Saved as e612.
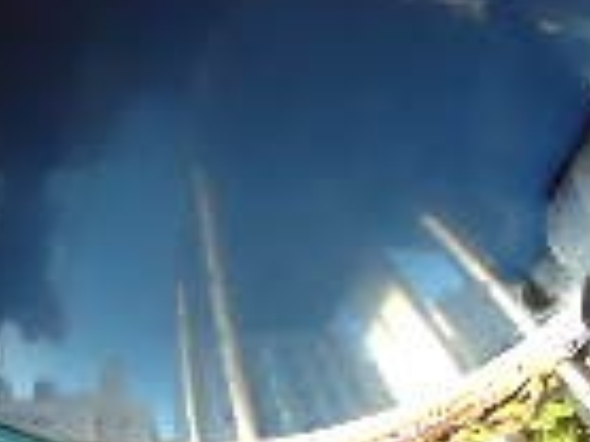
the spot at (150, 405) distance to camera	102 millimetres
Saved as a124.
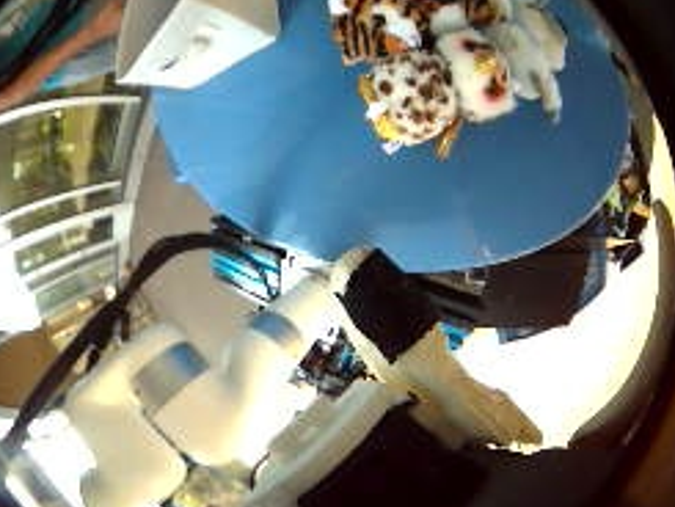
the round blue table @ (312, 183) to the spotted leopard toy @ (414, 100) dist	174 millimetres
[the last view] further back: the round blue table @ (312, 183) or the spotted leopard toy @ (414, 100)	The round blue table
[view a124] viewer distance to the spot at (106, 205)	1620 millimetres
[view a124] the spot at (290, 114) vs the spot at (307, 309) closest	The spot at (290, 114)
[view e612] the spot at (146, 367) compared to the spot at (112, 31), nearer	The spot at (112, 31)
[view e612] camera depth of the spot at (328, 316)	96 millimetres
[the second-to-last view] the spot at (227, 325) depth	83 millimetres
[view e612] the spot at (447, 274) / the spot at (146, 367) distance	102 millimetres
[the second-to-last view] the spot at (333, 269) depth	84 millimetres
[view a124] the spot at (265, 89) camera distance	247 millimetres
